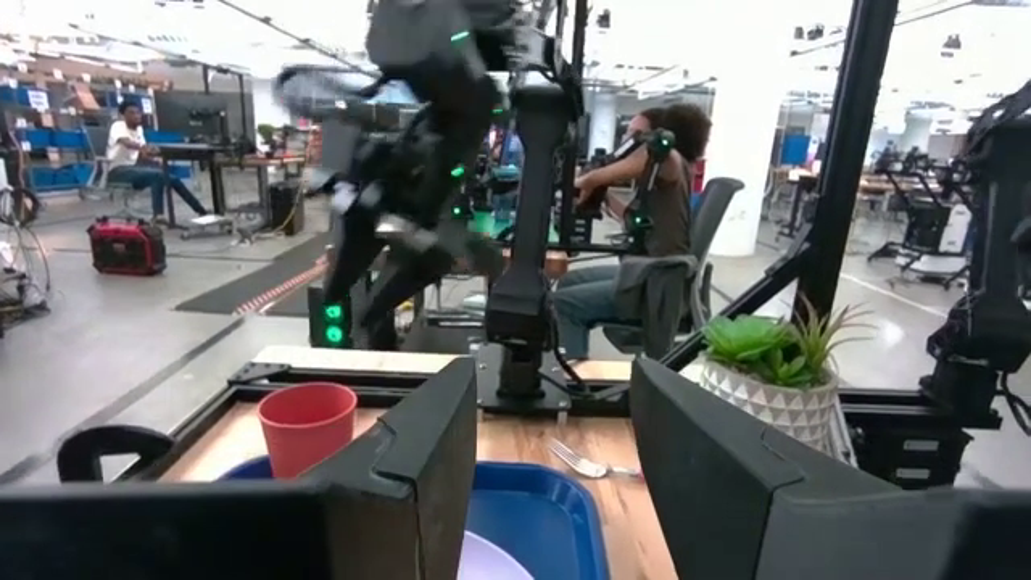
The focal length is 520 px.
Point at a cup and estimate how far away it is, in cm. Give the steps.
Location: (302, 442)
Edges: (266, 438), (353, 417)
Size in pixels = √((353 - 266)² + (438 - 417)²) = 89 px
True size ≈ 6.8 cm
Depth = focal length × true size / size in pixels = 520 × 6.8 / 89 = 39.7 cm
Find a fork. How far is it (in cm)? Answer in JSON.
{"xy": [596, 469], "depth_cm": 55.9}
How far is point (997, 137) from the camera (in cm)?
60.3
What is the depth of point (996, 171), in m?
0.609
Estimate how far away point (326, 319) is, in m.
2.253
